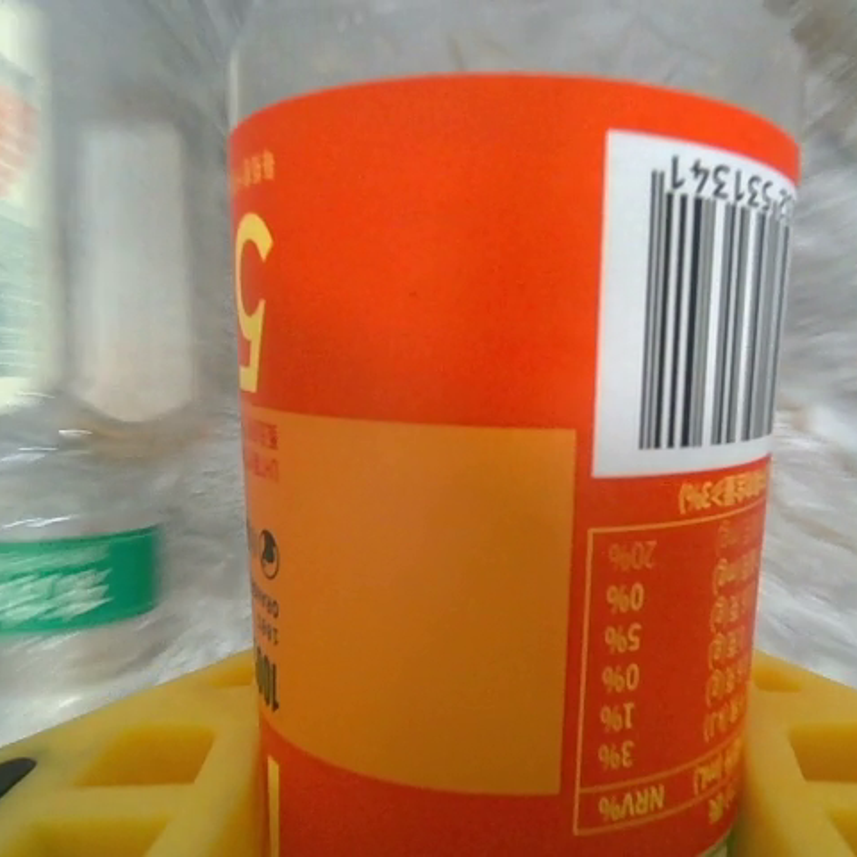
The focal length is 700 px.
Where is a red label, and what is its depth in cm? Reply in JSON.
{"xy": [509, 286], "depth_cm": 4.8}
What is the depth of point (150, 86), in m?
0.188
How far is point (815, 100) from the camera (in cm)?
18.0
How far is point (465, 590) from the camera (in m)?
0.051
